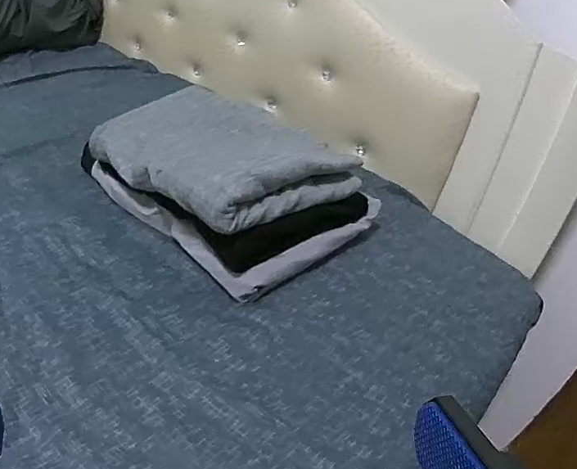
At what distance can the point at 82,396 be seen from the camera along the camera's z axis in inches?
16.82

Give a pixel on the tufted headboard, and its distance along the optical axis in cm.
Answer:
[287, 49], 87.0 cm

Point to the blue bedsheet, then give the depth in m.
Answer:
(58, 344), 0.473 m

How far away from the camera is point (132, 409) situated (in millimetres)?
428

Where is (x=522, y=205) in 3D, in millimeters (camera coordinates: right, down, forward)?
(369, -46, 735)

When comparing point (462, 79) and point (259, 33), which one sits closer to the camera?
point (462, 79)

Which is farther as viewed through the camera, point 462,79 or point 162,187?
point 462,79

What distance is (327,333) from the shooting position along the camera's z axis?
55.2cm

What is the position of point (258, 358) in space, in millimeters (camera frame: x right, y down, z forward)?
(-29, 127, 506)

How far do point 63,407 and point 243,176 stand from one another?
29.6 centimetres

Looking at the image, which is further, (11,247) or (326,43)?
(326,43)

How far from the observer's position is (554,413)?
1.316m

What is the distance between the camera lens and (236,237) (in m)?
0.554

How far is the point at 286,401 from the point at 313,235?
8.98 inches

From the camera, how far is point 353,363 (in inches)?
20.58

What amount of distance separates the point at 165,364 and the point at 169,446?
0.319 feet

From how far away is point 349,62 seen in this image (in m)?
0.814

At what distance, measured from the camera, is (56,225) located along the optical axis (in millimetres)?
622

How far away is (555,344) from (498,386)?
1.309ft
